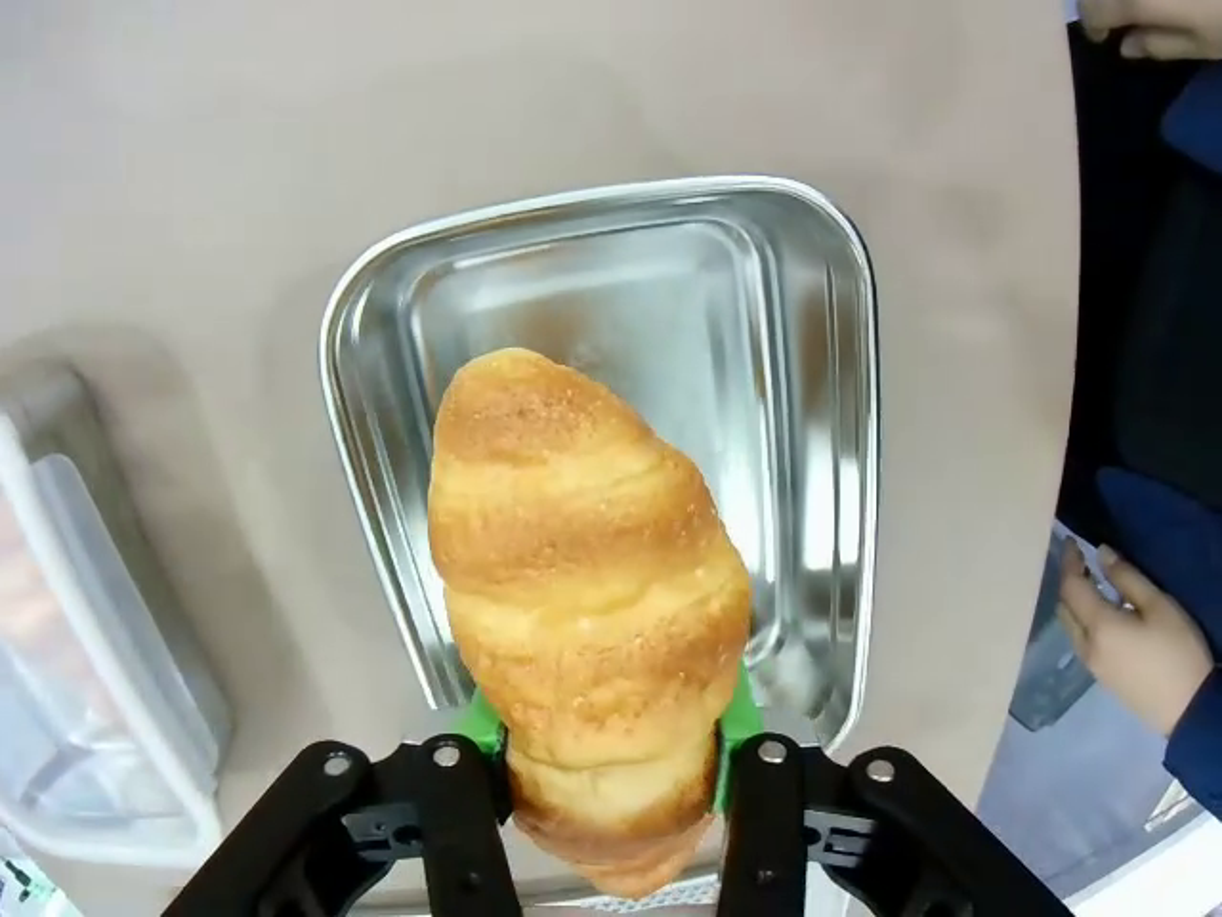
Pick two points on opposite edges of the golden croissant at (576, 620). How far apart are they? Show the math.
True span ≈ 4.8 cm
Edge pixels: (463, 660), (742, 562)
Span in the image = √((742 − 463)² + (660 − 562)²) = 296 px
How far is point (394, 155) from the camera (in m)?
0.176
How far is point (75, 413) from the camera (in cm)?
17.5
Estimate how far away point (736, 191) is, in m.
0.144
